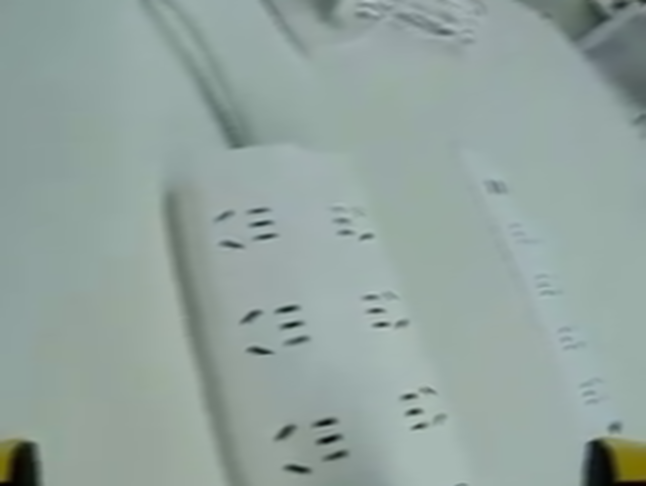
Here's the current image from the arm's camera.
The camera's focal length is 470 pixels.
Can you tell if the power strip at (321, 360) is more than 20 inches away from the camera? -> no
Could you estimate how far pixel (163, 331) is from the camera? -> Approximately 7.1 inches.
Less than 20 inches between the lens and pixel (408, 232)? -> yes
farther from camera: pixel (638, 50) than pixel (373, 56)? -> yes
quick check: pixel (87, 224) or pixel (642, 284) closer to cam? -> Pretty sure it's pixel (87, 224).
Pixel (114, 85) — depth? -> About 9.2 inches.
